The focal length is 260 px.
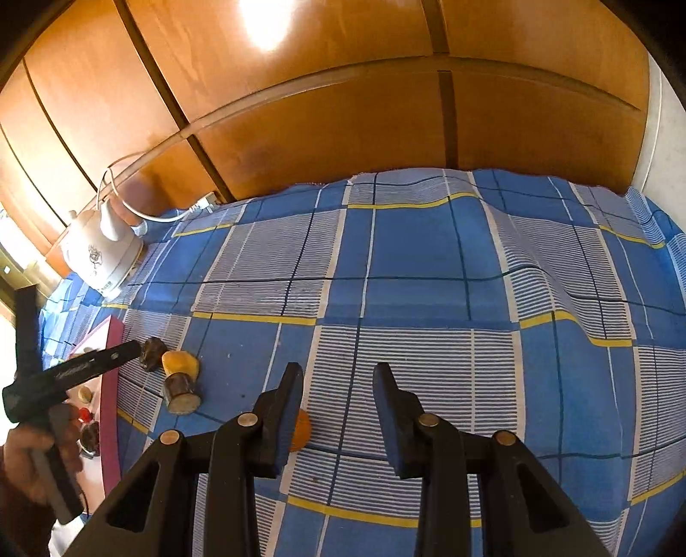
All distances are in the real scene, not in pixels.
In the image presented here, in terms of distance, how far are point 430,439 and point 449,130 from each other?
1.187 ft

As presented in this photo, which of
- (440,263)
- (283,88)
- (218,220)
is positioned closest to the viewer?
(440,263)

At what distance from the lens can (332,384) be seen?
20.3cm

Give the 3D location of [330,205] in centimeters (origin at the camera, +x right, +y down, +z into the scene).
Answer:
(-0.9, -12.0, 32.3)

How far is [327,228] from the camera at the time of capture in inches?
11.93

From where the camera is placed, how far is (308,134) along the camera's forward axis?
319 millimetres

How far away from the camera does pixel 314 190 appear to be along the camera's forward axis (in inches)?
13.91

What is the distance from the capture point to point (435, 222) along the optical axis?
26.5 cm

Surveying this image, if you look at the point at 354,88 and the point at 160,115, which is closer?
the point at 354,88

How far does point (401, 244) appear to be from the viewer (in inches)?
10.27

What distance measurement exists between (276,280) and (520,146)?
0.38 metres

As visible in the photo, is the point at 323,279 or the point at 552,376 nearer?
the point at 552,376

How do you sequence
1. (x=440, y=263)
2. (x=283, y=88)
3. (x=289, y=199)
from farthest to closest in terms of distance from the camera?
(x=289, y=199) → (x=283, y=88) → (x=440, y=263)

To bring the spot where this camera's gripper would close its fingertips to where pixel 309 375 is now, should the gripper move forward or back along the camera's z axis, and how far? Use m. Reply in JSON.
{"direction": "forward", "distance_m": 0.083}

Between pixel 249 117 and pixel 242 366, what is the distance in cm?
33.7

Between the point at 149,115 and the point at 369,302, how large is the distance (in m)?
0.47

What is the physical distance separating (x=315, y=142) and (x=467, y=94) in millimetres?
224

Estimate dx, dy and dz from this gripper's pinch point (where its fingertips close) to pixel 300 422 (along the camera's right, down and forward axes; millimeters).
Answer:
(-27, 48, 38)

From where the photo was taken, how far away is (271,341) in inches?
9.48

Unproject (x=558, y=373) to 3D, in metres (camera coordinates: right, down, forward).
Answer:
(0.166, 0.056, 0.139)

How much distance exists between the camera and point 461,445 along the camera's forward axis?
64 mm

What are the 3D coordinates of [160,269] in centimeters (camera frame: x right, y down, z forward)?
(-29.8, -5.0, 36.8)

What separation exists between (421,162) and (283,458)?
38.5 cm

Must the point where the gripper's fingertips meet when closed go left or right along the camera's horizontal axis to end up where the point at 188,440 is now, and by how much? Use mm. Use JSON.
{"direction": "left", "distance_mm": 49}

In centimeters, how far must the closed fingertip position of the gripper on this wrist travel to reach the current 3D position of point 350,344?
9.0

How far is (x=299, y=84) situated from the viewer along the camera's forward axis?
0.833ft

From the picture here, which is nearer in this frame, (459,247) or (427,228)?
(459,247)
